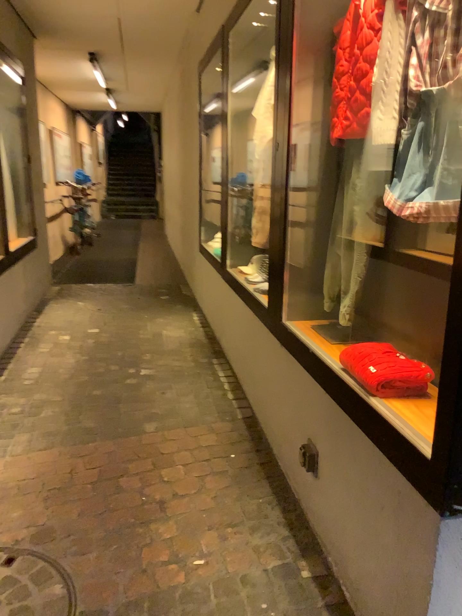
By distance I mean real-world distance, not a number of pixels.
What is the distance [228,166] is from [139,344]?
1.46 m

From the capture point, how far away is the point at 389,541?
126cm

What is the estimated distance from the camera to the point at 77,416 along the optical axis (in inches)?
106

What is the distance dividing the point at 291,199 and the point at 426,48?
0.81m

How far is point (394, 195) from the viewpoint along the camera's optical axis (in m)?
1.50

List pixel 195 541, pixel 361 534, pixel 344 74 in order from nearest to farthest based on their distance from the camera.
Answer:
pixel 361 534, pixel 344 74, pixel 195 541

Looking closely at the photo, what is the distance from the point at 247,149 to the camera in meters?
3.05

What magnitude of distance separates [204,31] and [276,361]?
3202 millimetres

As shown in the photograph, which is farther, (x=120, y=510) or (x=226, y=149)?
(x=226, y=149)

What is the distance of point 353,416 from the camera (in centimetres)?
146

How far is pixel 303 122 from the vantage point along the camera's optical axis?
2012 millimetres

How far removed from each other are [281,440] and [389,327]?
70cm

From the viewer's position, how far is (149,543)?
5.89ft

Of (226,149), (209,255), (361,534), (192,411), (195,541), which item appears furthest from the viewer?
(209,255)

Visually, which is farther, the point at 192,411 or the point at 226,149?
the point at 226,149

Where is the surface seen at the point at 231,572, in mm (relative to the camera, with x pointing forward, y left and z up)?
(1670, -3, -888)

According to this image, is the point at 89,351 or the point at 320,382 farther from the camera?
the point at 89,351

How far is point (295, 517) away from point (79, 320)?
296 cm

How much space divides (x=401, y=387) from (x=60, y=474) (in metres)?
1.51

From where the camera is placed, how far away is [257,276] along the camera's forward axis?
2490 millimetres

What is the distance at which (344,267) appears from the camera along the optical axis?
186 cm

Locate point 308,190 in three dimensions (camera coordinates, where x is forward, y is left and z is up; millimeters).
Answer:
(2070, -316, 450)

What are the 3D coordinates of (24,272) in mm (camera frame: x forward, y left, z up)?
(4402, 1775, 253)
